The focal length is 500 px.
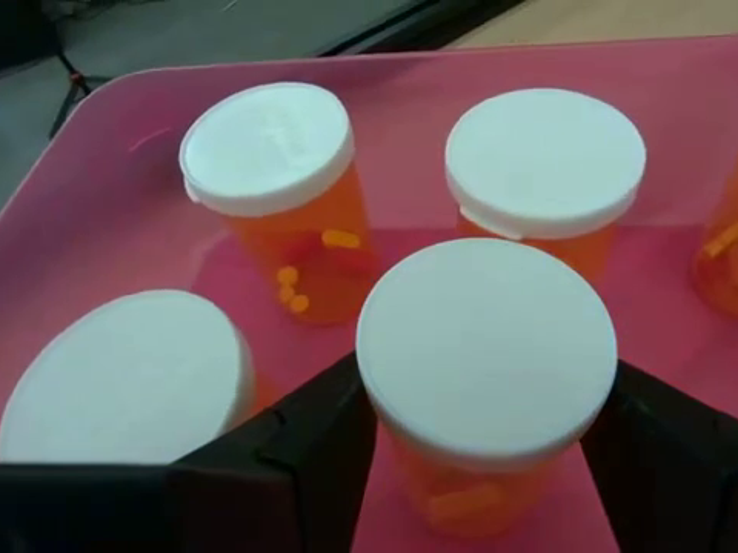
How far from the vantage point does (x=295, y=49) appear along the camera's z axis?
1.791 meters

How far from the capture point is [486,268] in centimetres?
8.6

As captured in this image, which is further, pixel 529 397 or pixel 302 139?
pixel 302 139

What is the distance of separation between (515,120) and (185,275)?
0.135 metres

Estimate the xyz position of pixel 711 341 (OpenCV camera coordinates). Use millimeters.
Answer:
(105, 20, 142)

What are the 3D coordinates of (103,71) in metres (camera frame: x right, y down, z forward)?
(-0.965, -0.751, 1.914)

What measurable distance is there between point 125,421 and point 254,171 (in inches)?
2.55

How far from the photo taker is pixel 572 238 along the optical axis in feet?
0.338

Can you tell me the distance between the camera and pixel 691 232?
0.547 feet

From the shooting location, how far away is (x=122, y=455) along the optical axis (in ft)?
0.280

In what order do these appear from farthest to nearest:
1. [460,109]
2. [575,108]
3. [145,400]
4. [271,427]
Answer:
[460,109] > [575,108] > [145,400] > [271,427]

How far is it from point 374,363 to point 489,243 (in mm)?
31

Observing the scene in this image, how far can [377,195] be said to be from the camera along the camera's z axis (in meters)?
0.186

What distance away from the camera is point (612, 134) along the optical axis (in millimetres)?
108

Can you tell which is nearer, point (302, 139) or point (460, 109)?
point (302, 139)

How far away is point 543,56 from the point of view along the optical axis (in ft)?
0.453

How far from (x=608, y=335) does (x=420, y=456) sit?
0.119 feet
